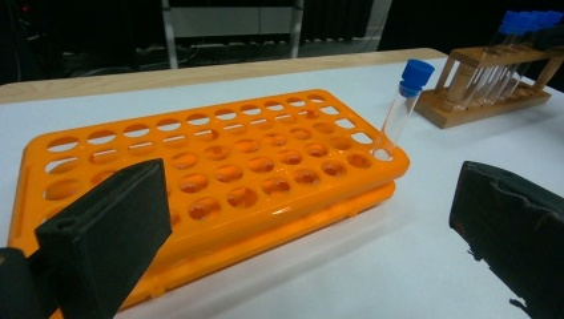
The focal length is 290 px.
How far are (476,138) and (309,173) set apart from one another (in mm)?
263

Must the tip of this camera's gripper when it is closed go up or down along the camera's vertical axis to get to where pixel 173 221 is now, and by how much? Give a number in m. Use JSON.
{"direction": "down", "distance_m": 0.027}

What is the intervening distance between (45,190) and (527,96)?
0.572 m

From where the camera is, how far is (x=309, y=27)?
7.635ft

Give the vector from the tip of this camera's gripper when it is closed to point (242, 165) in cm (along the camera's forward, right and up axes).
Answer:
(7.8, -3.6, 0.3)

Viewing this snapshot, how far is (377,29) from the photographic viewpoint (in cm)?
270.0

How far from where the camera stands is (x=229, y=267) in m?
0.185

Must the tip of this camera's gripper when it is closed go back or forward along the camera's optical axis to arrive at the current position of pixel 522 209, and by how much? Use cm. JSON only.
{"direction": "back", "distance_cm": 4.8}

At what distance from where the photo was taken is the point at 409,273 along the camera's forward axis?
0.196 meters

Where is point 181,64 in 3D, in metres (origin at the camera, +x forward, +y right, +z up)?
(1.834, -0.634, 0.608)

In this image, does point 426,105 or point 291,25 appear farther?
point 291,25

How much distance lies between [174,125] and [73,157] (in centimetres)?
7.2

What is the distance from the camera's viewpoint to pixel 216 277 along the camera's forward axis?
0.588ft

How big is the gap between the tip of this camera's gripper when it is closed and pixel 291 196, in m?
0.064

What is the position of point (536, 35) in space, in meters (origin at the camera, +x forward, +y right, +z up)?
(0.343, 0.306, 0.149)

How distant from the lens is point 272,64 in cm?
49.8

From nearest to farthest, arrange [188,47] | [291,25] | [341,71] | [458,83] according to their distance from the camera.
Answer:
[458,83], [341,71], [291,25], [188,47]

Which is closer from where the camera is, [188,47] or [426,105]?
[426,105]

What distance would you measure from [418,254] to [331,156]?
0.096m

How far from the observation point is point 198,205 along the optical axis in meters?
0.165

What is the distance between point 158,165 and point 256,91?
0.308 metres

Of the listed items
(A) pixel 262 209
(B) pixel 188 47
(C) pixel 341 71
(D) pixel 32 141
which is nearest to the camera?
(A) pixel 262 209

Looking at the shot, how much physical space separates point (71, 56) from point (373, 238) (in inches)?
82.78

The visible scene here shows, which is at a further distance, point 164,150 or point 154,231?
point 164,150

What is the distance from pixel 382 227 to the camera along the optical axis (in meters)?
0.223

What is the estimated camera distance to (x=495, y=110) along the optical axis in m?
0.384

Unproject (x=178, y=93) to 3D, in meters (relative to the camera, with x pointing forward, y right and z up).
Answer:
(0.350, -0.124, 0.080)
